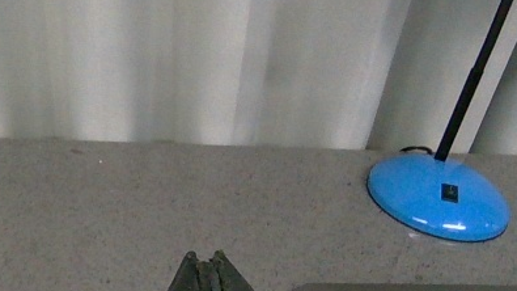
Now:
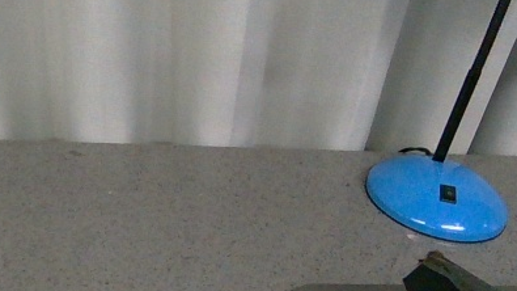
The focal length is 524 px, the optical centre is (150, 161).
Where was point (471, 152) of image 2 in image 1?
[473, 151]
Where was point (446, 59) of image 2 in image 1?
[448, 58]
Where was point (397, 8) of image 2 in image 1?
[399, 7]
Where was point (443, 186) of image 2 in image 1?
[444, 185]
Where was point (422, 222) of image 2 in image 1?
[423, 221]
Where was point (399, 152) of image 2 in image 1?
[401, 151]
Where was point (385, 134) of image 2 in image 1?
[386, 133]
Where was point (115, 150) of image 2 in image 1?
[116, 148]
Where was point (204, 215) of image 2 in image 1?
[205, 214]
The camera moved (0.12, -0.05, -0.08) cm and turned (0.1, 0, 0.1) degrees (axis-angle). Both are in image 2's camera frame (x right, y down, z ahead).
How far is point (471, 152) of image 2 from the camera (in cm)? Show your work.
Match in image 1: (473, 151)
Lens distortion: small
Corrected for the turn = (473, 151) rotated by (-0.1, 0, -0.1) degrees = (473, 151)
Shift in x = 473 - 471 = 2 px, too small to triangulate
Depth by eye ≈ 65.6 cm
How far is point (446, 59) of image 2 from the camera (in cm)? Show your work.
Match in image 1: (448, 58)
Lens distortion: small
Corrected for the turn = (448, 58) rotated by (-0.1, 0, -0.1) degrees = (448, 58)
Shift in x = 448 - 446 = 2 px, too small to triangulate
Depth by eye ≈ 58.7 cm
